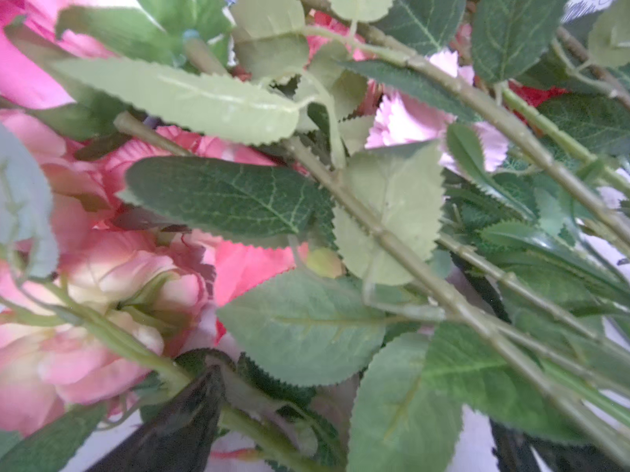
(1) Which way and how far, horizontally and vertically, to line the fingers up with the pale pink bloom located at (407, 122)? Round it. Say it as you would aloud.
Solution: Two centimetres right / eight centimetres up.
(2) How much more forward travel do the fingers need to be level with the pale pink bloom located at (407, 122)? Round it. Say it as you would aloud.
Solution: Three centimetres.
